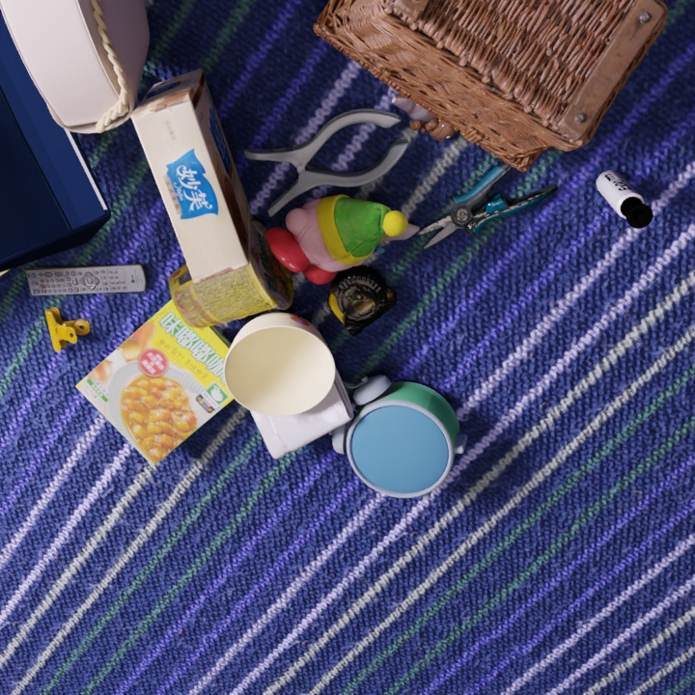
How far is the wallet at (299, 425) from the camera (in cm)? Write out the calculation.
Edge pixels: (261, 436), (349, 395)
Physical size ≈ 11.1 cm
Apparent size = √((349 - 261)² + (436 - 395)²) = 97 px
Focal length ≈ 890 px
Depth = focal length × physical size / apparent size = 890 × 11.1 / 97 = 101.8 cm
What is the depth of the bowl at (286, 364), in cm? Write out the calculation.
Edge pixels: (224, 367), (336, 367)
Physical size ≈ 12.1 cm
Apparent size = 336 - 224 = 112 px
Depth = focal length × physical size / apparent size = 890 × 12.1 / 112 = 96.2 cm
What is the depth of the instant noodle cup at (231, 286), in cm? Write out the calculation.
Edge pixels: (181, 315), (277, 259)
Physical size ≈ 11.7 cm
Apparent size = √((277 - 181)² + (315 - 259)²) = 111 px
Depth = focal length × physical size / apparent size = 890 × 11.7 / 111 = 93.8 cm
